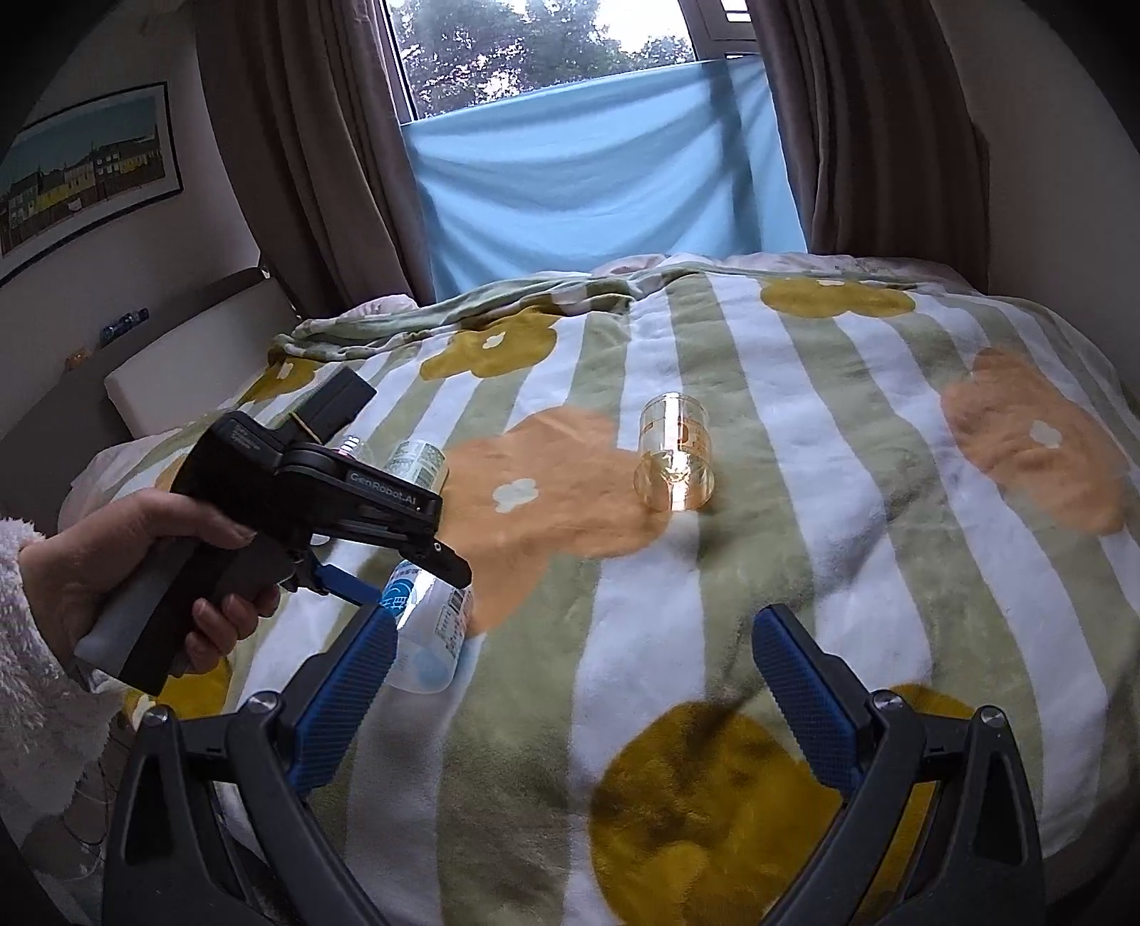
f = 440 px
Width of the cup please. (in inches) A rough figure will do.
About 2 in.
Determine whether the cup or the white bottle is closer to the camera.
The white bottle.
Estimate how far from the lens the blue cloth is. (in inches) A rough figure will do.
About 39 in.
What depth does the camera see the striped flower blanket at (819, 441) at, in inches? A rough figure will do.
About 13 in.
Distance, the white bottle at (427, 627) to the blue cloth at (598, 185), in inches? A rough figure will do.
About 46 in.
